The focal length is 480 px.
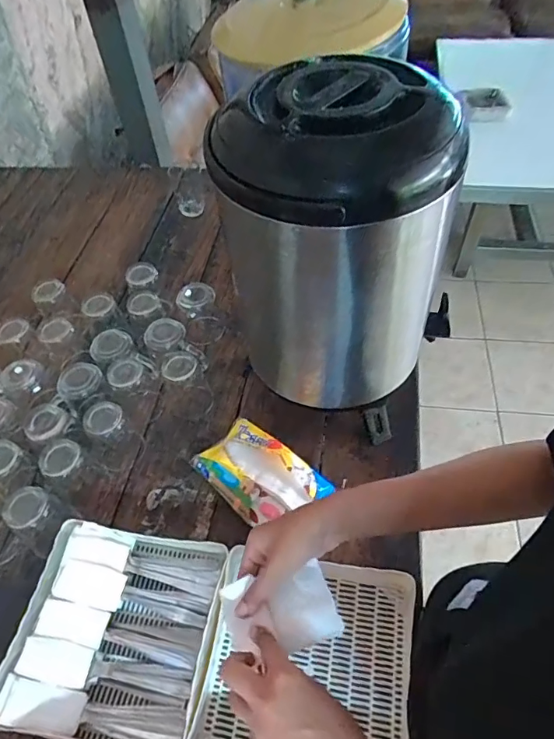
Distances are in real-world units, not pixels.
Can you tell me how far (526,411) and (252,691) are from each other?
1.36 metres

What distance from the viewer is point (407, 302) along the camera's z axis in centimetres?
53.4

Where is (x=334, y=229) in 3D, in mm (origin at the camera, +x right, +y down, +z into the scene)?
(48, -118, 404)

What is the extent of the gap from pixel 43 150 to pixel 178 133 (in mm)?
399

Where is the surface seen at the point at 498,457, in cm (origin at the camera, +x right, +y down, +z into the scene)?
(19.4, 7.8, 42.1)

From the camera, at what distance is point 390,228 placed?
0.41 m

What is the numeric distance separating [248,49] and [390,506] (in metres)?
0.93

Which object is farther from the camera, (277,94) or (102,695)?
(102,695)

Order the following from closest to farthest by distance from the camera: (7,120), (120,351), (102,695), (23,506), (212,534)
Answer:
1. (102,695)
2. (23,506)
3. (212,534)
4. (120,351)
5. (7,120)

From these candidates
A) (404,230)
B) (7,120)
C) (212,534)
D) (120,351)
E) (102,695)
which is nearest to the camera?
(404,230)

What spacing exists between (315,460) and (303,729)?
40.9cm

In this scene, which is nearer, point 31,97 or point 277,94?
point 277,94

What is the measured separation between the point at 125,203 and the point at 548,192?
1199 millimetres

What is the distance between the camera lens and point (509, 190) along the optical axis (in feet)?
4.72

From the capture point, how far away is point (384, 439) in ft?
2.23

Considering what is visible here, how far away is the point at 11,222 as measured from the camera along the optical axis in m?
1.10

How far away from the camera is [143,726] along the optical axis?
0.50 metres

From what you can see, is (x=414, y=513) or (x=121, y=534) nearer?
(x=414, y=513)

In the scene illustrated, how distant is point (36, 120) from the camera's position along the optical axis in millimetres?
1371

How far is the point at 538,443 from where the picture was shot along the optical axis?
417mm

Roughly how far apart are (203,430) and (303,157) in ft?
1.46

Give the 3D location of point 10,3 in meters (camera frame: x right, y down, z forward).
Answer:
(-0.680, -0.934, 1.224)

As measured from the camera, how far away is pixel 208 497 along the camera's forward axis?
2.149 ft
